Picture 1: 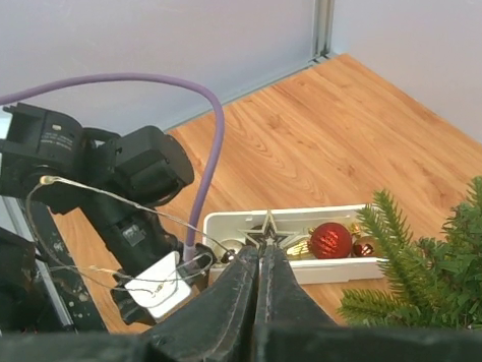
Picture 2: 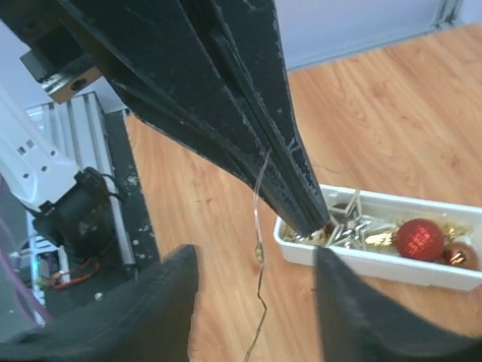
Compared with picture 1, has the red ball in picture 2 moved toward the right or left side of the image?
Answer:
Right.
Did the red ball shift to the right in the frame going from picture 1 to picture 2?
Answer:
Yes.
